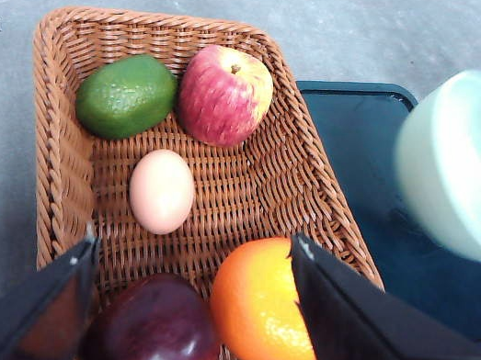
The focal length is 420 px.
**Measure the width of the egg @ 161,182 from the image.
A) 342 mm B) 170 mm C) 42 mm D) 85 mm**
C) 42 mm

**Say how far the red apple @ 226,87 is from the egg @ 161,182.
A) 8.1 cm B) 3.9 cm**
A) 8.1 cm

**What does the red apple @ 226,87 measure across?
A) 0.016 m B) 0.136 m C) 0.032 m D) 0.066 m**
D) 0.066 m

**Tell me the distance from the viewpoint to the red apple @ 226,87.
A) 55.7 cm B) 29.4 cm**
B) 29.4 cm

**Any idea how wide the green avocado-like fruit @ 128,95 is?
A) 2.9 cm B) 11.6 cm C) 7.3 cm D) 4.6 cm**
C) 7.3 cm

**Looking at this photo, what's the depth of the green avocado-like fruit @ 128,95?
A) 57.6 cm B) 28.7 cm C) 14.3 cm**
B) 28.7 cm

